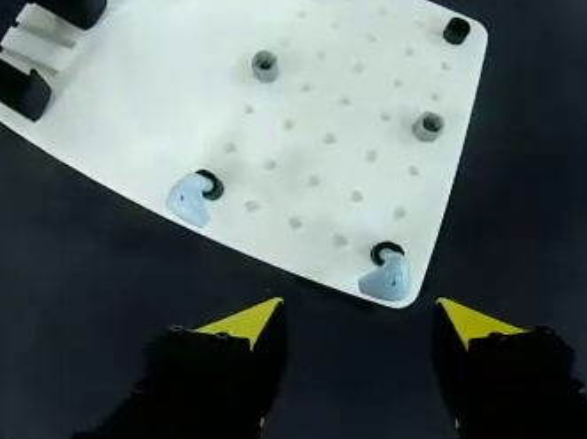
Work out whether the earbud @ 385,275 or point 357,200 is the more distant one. Point 357,200
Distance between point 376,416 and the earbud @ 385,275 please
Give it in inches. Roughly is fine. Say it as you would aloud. Three inches
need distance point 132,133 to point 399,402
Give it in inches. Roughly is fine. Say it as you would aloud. Seven inches
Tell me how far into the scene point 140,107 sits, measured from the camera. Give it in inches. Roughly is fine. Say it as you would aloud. Seven inches
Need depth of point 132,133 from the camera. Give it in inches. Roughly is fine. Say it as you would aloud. Seven inches
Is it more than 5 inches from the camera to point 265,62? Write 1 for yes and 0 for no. 1
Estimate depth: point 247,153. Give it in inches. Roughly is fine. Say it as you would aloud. Seven inches
